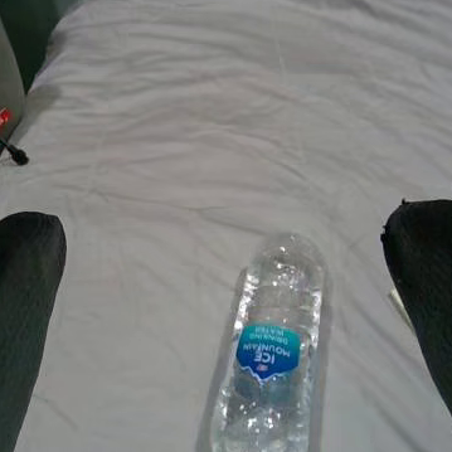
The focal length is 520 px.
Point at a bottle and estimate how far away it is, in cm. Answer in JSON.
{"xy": [271, 356], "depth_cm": 30.9}
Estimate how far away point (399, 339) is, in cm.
35.8
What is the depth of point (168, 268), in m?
0.426
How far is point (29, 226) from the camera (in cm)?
9.0
